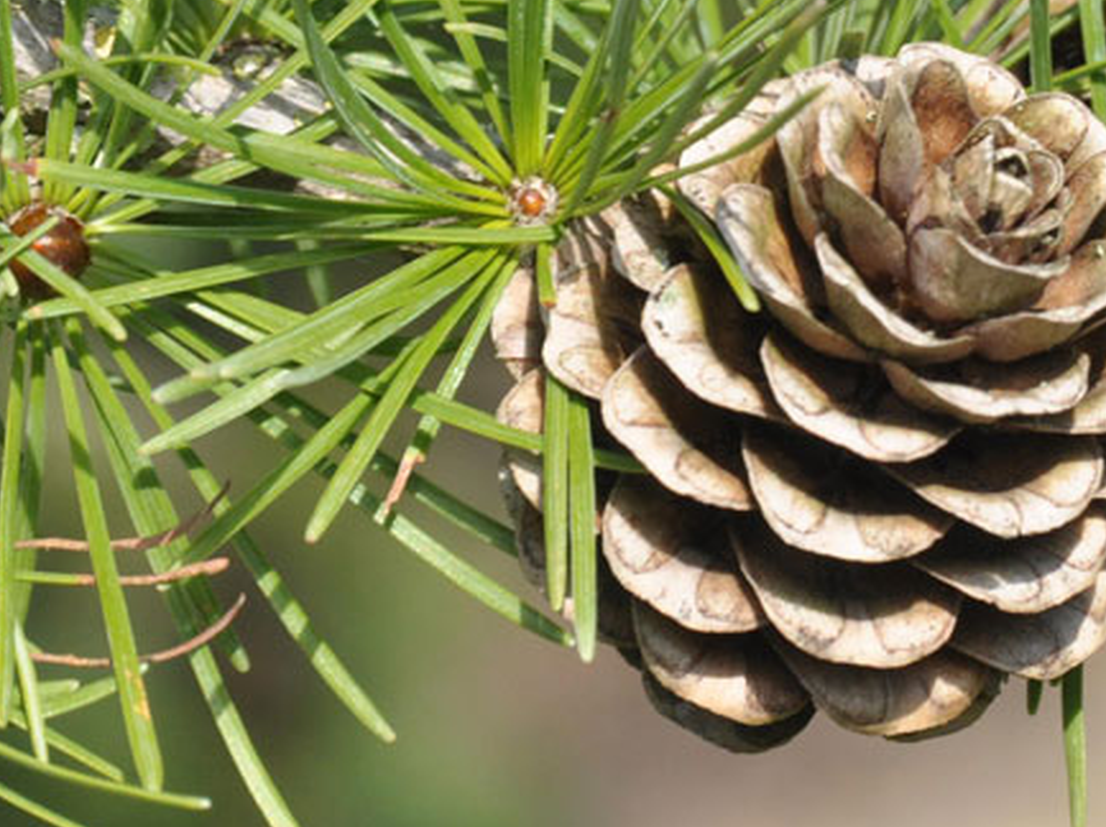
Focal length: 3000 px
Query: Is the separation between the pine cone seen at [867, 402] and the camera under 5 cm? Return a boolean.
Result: False
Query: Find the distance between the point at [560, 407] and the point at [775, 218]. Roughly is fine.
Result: About 1 cm
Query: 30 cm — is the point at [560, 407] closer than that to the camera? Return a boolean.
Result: True
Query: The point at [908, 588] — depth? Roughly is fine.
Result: About 11 cm
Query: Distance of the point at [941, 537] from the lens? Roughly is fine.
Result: About 11 cm
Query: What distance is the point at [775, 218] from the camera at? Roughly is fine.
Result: About 11 cm
